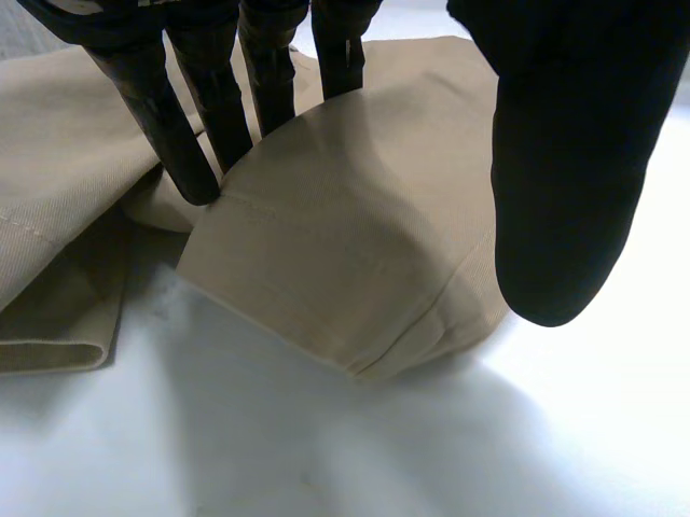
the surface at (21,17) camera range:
602 mm
